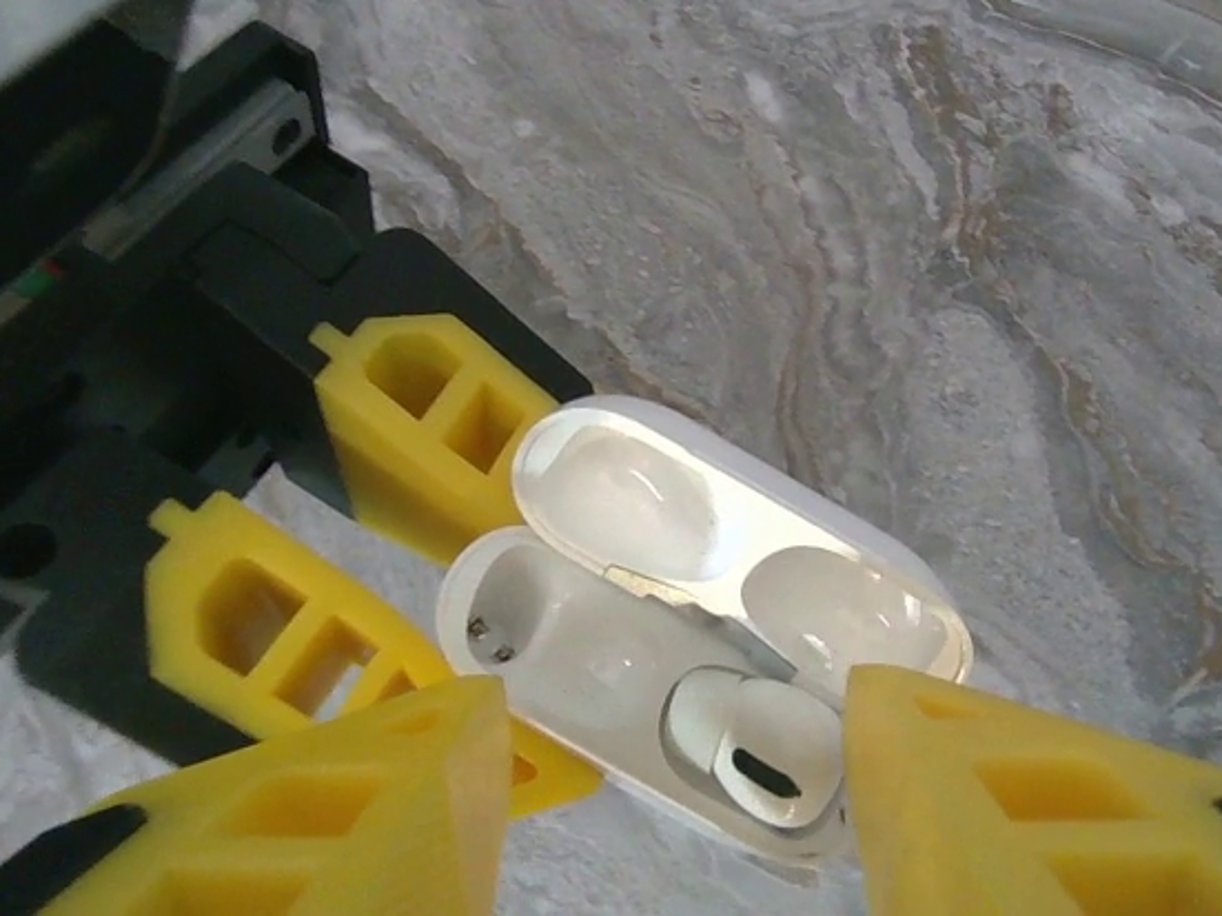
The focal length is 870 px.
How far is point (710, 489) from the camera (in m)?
0.100
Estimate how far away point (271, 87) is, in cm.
12.6
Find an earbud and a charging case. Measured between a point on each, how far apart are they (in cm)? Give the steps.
Earbud: at (757, 733), depth ≈ 9.6 cm
Charging case: at (668, 560), depth ≈ 10.4 cm
Difference across the image ≈ 2.0 cm
Depth difference = 10.4 − 9.6 = 0.8 cm
Total distance = √(difference across the image² + depth difference²) = √(2.0² + 0.8²) = 2.2 cm
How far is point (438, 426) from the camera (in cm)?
11.1
